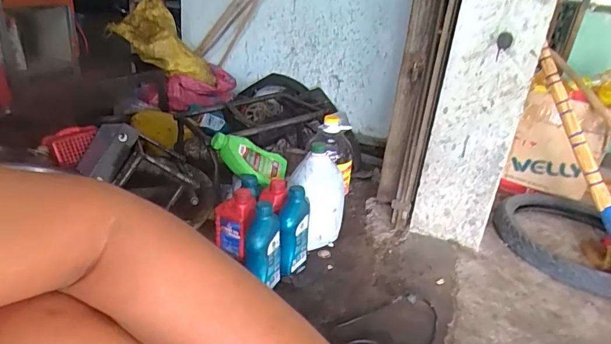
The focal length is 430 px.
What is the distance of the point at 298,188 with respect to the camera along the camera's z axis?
1.125 metres

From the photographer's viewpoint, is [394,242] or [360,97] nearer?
[394,242]

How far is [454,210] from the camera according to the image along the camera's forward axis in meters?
1.301

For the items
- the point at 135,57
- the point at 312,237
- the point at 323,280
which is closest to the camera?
the point at 323,280

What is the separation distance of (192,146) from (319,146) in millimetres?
517

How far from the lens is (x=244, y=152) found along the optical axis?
1193mm

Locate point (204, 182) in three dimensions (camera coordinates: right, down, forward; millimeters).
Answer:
(-302, 32, 1304)

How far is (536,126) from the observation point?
1615 mm

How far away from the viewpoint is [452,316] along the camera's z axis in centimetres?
104.2

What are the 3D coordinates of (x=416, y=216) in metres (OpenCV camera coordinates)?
(0.351, 0.141, 1.369)

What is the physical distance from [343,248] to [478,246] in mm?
420

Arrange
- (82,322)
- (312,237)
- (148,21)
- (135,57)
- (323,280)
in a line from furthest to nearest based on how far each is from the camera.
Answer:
(135,57) > (148,21) > (312,237) > (323,280) > (82,322)

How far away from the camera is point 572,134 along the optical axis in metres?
1.293

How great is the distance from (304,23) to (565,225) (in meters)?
1.295

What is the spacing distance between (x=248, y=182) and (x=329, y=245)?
1.059 ft

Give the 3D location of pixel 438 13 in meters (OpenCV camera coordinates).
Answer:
(0.358, -0.425, 1.166)

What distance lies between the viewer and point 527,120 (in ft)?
5.351

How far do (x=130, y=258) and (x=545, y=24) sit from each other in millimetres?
1113

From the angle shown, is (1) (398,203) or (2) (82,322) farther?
(1) (398,203)

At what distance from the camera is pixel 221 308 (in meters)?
0.289

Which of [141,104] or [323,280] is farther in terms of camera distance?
[141,104]

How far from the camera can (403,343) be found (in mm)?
956

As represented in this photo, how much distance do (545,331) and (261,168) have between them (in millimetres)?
832
